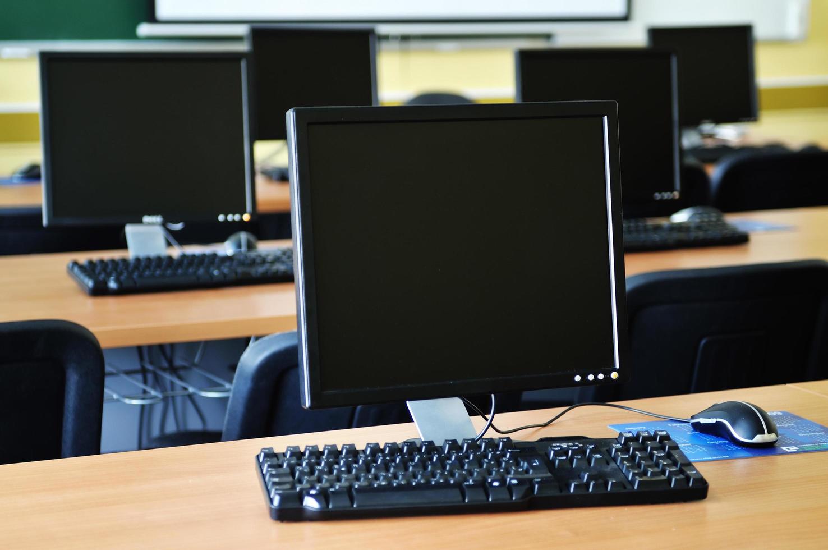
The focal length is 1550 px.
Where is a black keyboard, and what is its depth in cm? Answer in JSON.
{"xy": [474, 475], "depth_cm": 149.7}
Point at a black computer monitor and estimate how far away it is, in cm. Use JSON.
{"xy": [457, 248], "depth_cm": 161.0}
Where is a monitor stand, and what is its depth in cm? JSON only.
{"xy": [441, 419], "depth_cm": 164.3}
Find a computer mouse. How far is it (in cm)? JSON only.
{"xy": [737, 423], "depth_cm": 165.0}
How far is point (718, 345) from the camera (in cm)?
208.4
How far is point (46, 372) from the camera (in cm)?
183.0
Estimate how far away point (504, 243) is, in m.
1.625
